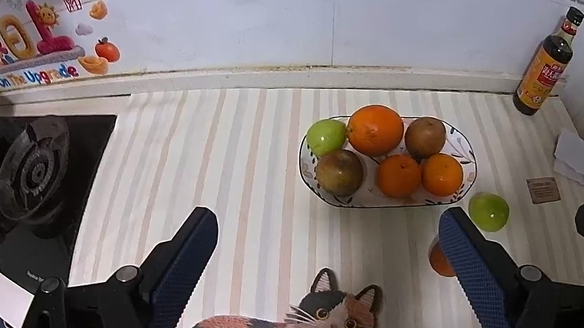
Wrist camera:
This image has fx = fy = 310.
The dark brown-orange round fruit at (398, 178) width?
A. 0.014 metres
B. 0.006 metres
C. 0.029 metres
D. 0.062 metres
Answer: D
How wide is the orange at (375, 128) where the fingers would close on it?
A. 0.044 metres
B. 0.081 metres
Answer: B
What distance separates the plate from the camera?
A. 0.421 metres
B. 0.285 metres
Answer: A
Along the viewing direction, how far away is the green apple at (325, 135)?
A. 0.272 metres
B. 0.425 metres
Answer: B
